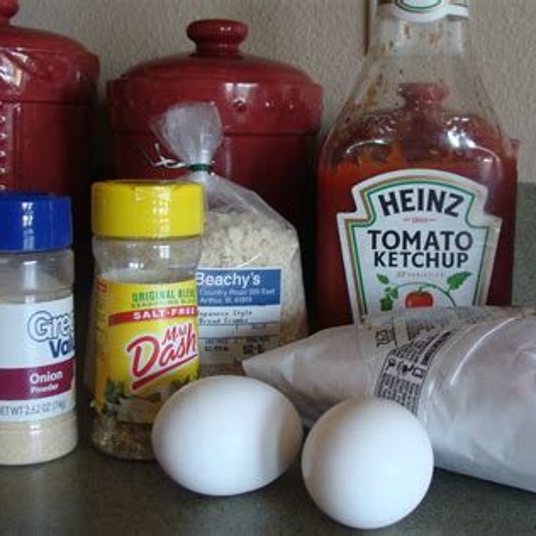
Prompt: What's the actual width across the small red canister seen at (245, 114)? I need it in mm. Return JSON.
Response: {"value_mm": 112}

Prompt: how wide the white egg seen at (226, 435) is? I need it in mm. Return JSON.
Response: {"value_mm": 47}

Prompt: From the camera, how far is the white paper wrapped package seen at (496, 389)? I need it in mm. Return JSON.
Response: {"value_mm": 591}

